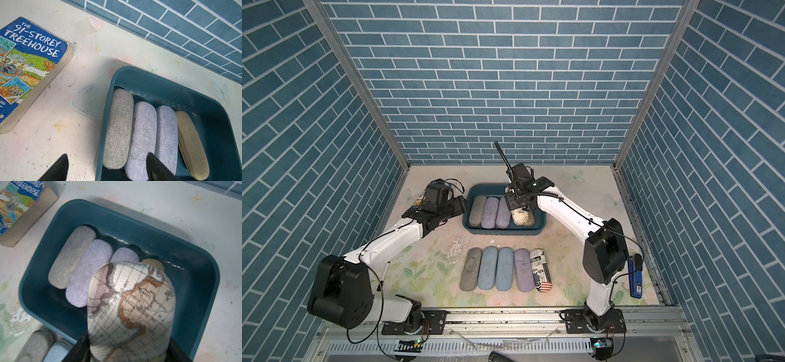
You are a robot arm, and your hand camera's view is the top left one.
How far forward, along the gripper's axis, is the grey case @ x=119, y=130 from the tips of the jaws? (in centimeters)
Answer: around 9.3cm
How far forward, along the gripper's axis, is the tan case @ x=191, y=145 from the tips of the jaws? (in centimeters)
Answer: around 10.9cm
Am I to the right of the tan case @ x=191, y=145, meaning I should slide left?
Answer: no
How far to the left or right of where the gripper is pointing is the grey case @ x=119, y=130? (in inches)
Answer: right 0.9in
